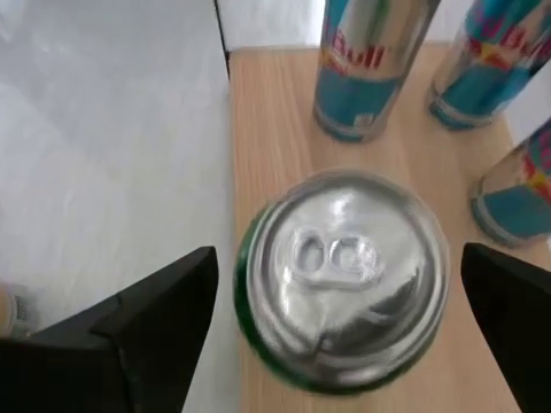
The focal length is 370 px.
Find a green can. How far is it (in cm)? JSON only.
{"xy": [340, 275], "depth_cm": 9.5}
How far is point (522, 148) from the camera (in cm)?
18.8
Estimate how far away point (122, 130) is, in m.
0.300
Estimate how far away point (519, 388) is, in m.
0.083
